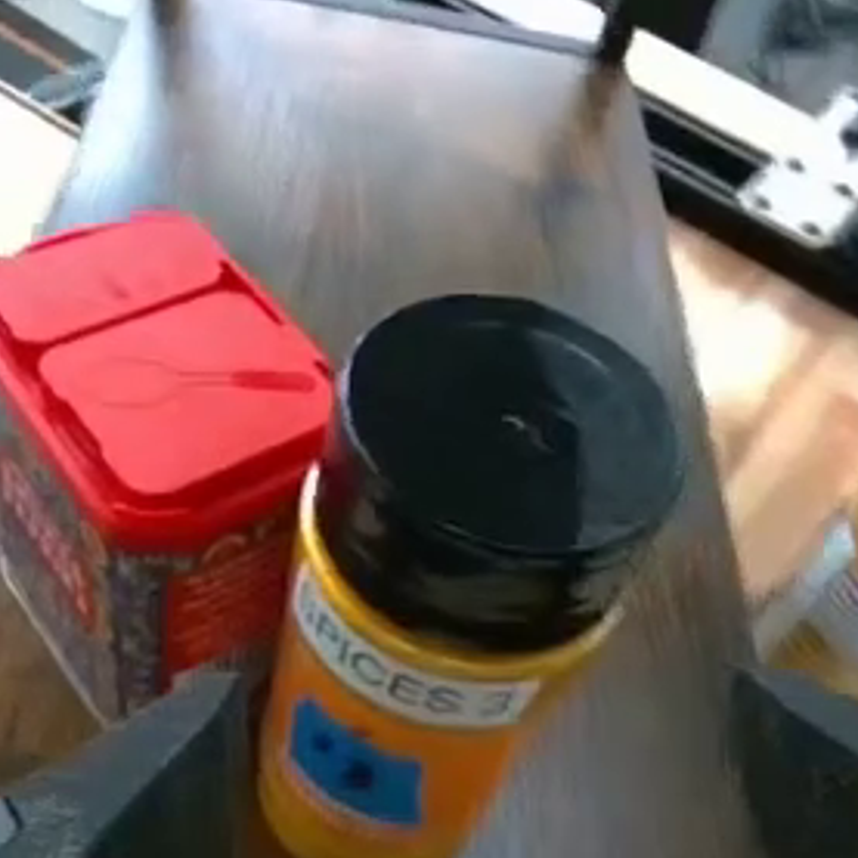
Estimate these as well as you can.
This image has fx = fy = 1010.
**Question:** Express, in the camera's frame, the shift needed to bring the black lid at (497, 484) to the location of the red container at (153, 373): left/right, up/down, forward/back. Report lengths in cm.
**Answer:** left: 4.8 / up: 1.9 / forward: 3.9

**Question:** Is the width of the black lid at (497, 484) under 1.9 cm? Yes or no?
**Answer:** no

